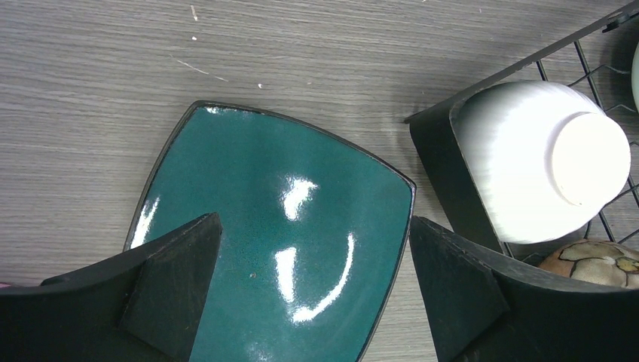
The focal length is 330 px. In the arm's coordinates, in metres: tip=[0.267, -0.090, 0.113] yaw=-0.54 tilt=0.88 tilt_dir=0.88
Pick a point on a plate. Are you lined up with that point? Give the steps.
Plate: pixel (311, 201)
Spot straight below the gripper: (293, 207)
Error right in the image: about 0.014 m
Error up in the image: about 0.005 m
Image right, in the arm's axes = (cos(yaw), sin(yaw)) = (cos(-0.54), sin(-0.54)) = (0.858, -0.514)
Image up, in the arm's axes = (-sin(yaw), cos(yaw)) = (0.514, 0.858)
Move = error right * image right + error up * image up = 0.014 * (0.858, -0.514) + 0.005 * (0.514, 0.858) = (0.015, -0.003) m
Goal = tip + move = (0.267, -0.090) + (0.015, -0.003) = (0.282, -0.093) m
Length of the move = sqrt(0.015^2 + (-0.003)^2) = 0.015 m
Lined up (within 0.02 m)? 0.015 < 0.02, so yes
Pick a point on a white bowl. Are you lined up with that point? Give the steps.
White bowl: pixel (544, 147)
Spot straight below the gripper: (293, 207)
Error right in the image: about 0.133 m
Error up in the image: about 0.038 m
Image right, in the arm's axes = (cos(yaw), sin(yaw)) = (cos(-0.54), sin(-0.54)) = (0.858, -0.514)
Image up, in the arm's axes = (-sin(yaw), cos(yaw)) = (0.514, 0.858)
Move = error right * image right + error up * image up = 0.133 * (0.858, -0.514) + 0.038 * (0.514, 0.858) = (0.134, -0.036) m
Goal = tip + move = (0.267, -0.090) + (0.134, -0.036) = (0.401, -0.126) m
Length of the move = sqrt(0.134^2 + (-0.036)^2) = 0.139 m
Lined up (within 0.02 m)? 0.139 >= 0.02, so no
